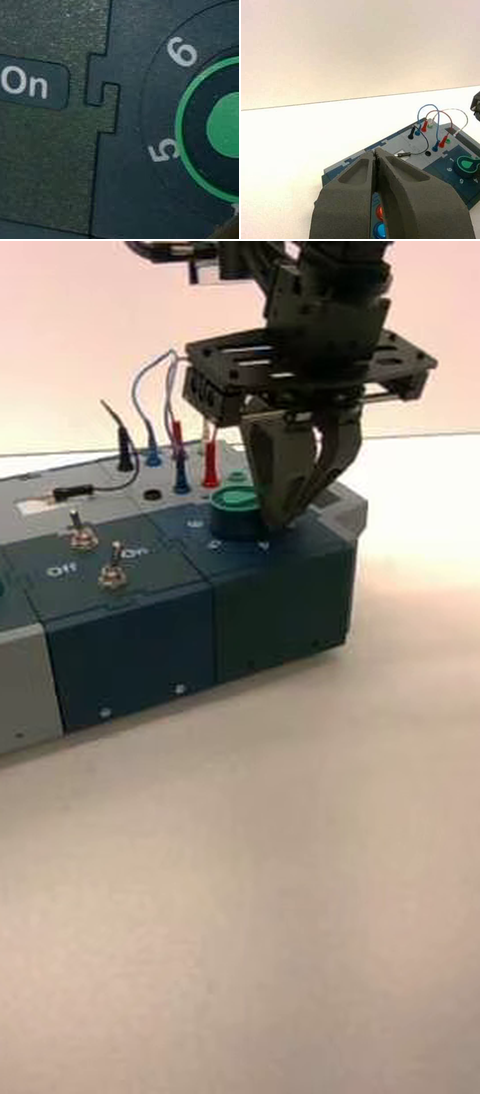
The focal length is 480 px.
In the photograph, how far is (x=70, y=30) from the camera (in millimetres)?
160

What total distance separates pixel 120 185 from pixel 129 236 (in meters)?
0.018

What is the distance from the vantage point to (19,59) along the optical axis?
6.61 inches

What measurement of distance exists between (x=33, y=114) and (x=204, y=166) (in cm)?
6.5

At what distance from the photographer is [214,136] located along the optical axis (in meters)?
0.128

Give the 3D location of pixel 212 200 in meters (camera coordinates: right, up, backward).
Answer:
(0.030, -0.027, -0.155)

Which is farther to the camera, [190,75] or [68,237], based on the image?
[68,237]

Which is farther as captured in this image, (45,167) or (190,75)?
(45,167)

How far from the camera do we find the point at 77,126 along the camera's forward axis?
166 millimetres

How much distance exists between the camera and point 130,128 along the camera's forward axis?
160mm

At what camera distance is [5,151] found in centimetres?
17.6

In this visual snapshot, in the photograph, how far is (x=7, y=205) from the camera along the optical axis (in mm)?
181

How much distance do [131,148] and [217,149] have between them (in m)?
0.039

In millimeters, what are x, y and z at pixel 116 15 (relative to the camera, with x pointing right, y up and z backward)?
(0, 33, -154)

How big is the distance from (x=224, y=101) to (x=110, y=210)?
2.47 inches

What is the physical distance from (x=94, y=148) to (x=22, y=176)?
0.028 meters

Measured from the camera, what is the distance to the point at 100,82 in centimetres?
16.0

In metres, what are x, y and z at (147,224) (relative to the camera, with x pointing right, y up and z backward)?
(0.010, -0.036, -0.164)

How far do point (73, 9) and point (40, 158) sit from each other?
0.051 metres

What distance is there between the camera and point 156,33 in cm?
15.1
